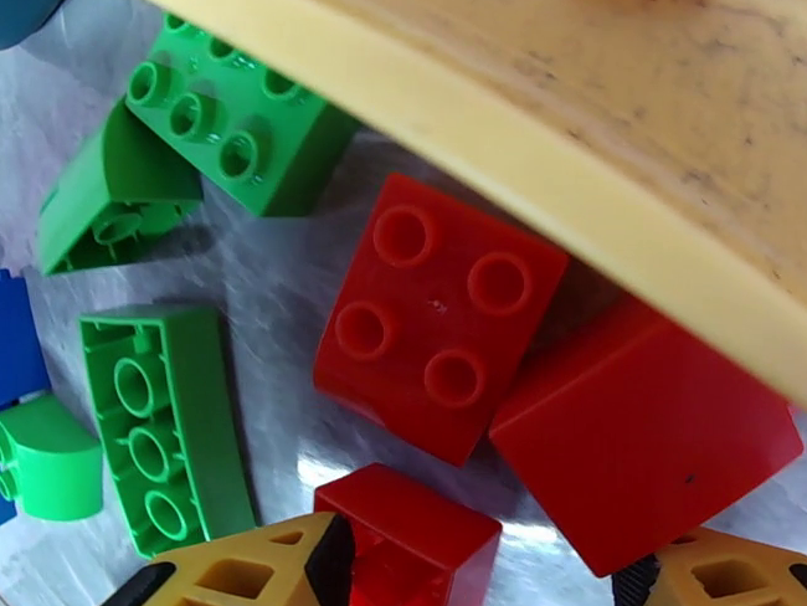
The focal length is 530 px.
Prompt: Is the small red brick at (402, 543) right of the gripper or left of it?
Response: left

